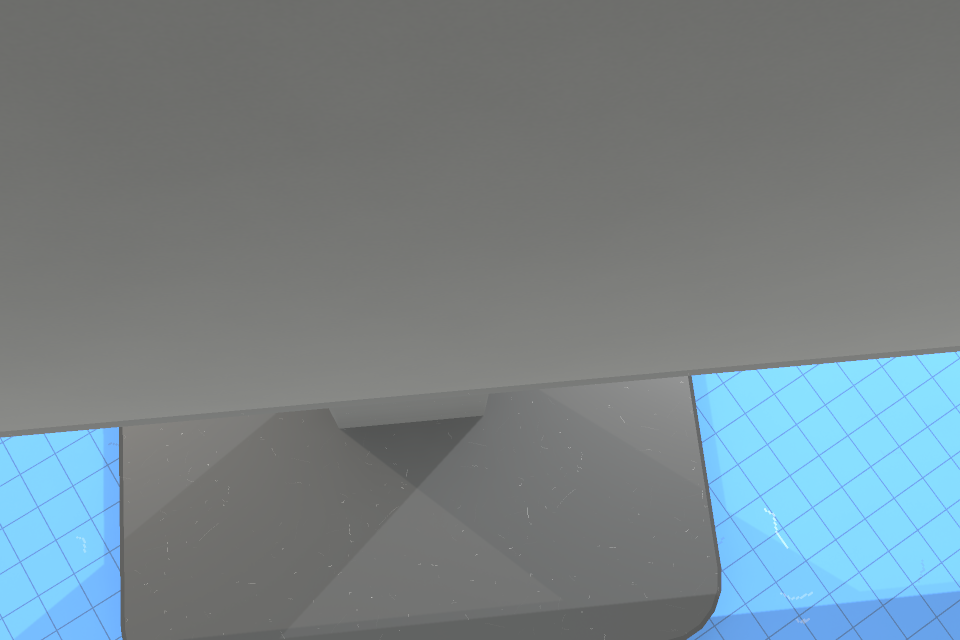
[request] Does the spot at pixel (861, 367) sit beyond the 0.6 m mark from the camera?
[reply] Nope
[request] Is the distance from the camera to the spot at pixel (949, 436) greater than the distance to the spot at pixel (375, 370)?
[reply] Yep
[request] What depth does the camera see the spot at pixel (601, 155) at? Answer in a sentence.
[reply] It's about 0.157 m away.
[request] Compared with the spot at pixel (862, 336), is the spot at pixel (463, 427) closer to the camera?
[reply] Nope
